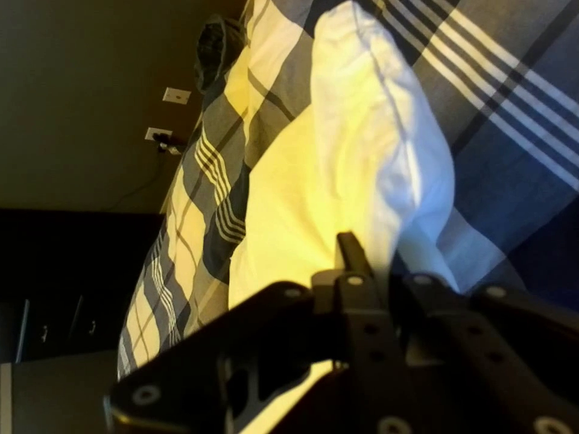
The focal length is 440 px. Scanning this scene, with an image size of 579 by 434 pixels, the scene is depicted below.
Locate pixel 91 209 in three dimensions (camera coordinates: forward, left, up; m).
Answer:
(2.245, 1.014, 0.038)

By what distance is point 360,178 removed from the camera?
0.162 m

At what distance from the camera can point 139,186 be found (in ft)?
7.375

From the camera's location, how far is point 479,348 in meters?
0.092

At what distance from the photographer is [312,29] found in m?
0.445

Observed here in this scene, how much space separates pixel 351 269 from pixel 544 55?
228mm

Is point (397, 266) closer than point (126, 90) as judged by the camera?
Yes

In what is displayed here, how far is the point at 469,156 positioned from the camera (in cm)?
31.7

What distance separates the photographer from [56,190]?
2.067 m

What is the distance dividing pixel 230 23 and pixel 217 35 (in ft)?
0.294

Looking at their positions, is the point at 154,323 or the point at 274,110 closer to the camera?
the point at 274,110

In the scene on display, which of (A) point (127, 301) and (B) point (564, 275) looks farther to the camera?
(A) point (127, 301)

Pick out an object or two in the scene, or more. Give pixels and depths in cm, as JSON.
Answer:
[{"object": "plug", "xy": [161, 138], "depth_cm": 206.7}]

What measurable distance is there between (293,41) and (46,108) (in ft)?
5.311

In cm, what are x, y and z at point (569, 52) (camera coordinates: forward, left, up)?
(26.8, -16.7, 9.8)

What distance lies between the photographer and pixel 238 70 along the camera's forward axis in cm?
59.0

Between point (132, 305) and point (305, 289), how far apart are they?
922mm

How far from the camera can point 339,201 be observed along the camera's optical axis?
0.169 metres
